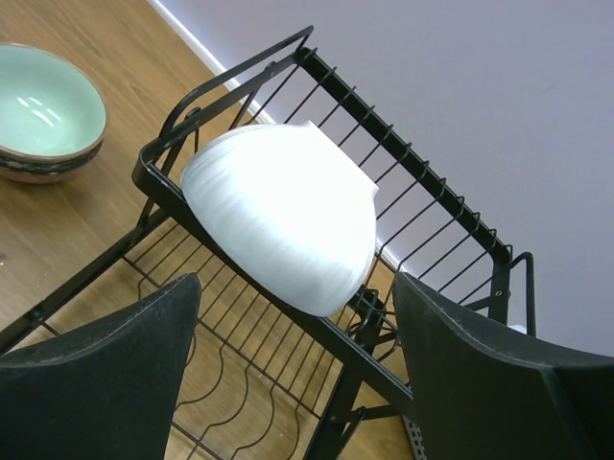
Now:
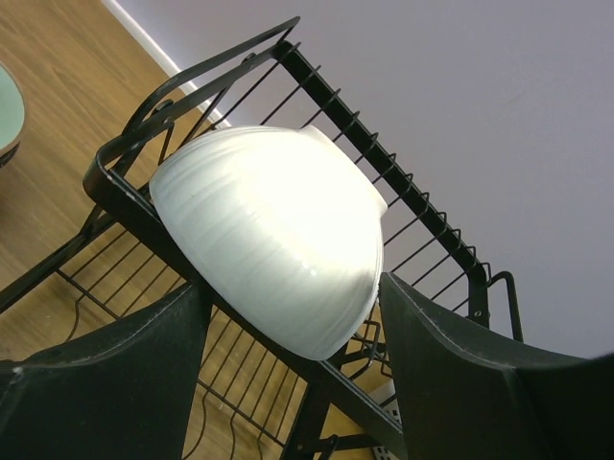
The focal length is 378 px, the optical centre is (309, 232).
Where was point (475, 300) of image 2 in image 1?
[497, 280]
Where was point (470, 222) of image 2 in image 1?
[513, 215]
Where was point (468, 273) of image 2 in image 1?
[491, 254]
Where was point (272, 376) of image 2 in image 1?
[310, 354]
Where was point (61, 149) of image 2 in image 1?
[135, 151]
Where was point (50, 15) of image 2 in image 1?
[130, 42]
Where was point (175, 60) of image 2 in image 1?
hidden
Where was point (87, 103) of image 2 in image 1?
[156, 112]
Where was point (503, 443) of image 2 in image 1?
on the gripper
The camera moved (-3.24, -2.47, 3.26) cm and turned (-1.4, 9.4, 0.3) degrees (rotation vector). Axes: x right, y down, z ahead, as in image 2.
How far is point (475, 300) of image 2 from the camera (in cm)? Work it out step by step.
In image 1: (497, 280)
Lens distortion: small
Without the rotation = (497, 280) rotated by (1.4, -9.4, -0.3) degrees = (425, 267)
Shift in x = 425 - 475 = -50 px
Pixels from centre = 425 - 309 = 116 px
Depth = (focal length * move right - pixels from centre * move ahead) / shift = (378 * (-3.24) - 116 * 3.26) / (-50) = (-1224.72 - 378.16) / (-50) = -1602.88 / (-50) = 32.1 cm
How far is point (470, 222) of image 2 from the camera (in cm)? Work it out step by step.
In image 1: (513, 215)
Lens distortion: small
Without the rotation = (513, 215) rotated by (1.4, -9.4, -0.3) degrees = (439, 206)
Shift in x = 439 - 470 = -31 px
Pixels from centre = 439 - 309 = 130 px
Depth = (focal length * move right - pixels from centre * move ahead) / shift = (378 * (-3.24) - 130 * 3.26) / (-31) = (-1224.72 - 423.8) / (-31) = -1648.52 / (-31) = 53.2 cm
